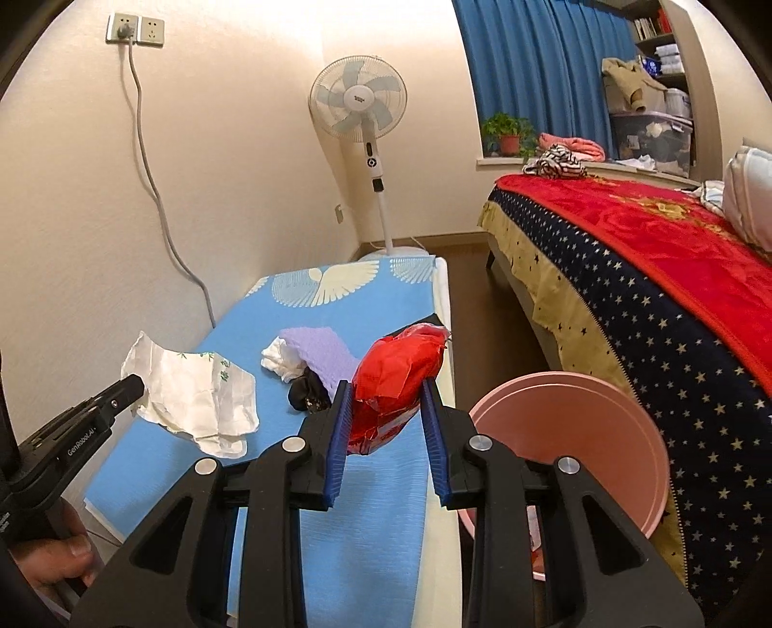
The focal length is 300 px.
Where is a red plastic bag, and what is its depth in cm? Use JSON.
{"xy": [390, 376], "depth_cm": 11.0}
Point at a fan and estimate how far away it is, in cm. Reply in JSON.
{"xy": [357, 99], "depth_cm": 101.4}
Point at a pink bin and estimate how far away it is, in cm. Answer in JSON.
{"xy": [545, 417], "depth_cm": 33.1}
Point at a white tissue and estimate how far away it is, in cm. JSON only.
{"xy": [199, 395], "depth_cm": 20.6}
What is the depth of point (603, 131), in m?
1.54
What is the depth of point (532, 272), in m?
0.66
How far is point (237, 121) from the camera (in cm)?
59.8
